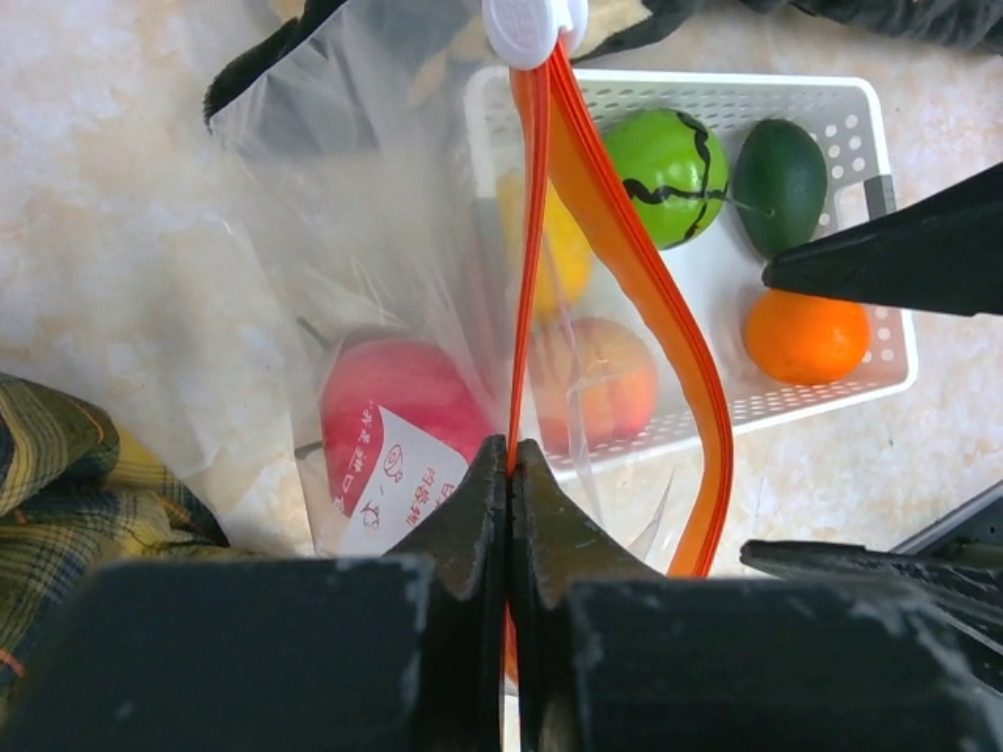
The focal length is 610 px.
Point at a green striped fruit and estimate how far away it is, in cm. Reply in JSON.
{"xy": [666, 155], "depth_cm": 34.4}
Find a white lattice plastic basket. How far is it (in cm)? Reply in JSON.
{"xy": [715, 270], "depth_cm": 45.0}
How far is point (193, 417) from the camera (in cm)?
32.0
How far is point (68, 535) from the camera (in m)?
0.222
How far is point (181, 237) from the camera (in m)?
0.320
